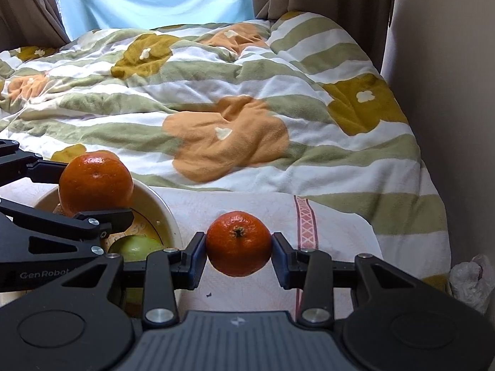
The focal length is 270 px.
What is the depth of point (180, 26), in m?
1.044
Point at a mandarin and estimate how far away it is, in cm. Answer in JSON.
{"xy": [238, 243], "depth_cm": 12.5}
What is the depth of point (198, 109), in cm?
65.8
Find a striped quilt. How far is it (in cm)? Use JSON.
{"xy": [233, 106], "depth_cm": 63.4}
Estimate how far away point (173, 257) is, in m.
0.102
